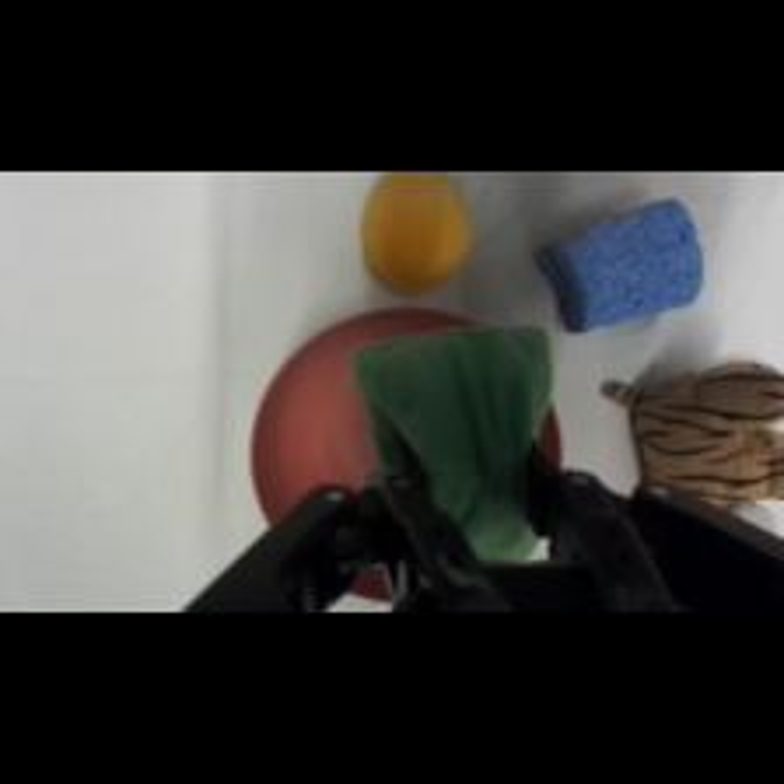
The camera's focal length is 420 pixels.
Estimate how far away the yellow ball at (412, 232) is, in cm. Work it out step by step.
Real size: about 5.9 cm
Edge pixels: (362, 232), (470, 232)
Apparent size = 470 - 362 = 108 px
Distance from the camera = focal length * real size / apparent size = 420 * 5.9 / 108 = 22.9 cm
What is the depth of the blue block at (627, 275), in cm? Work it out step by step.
Real size: about 5.7 cm
Edge pixels: (606, 221), (643, 315)
Apparent size = sqrt((643 - 606)^2 + (315 - 221)^2) = 101 px
Distance from the camera = focal length * real size / apparent size = 420 * 5.7 / 101 = 23.7 cm
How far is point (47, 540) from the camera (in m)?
0.32
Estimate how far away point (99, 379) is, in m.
0.30
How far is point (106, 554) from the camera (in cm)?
31.9
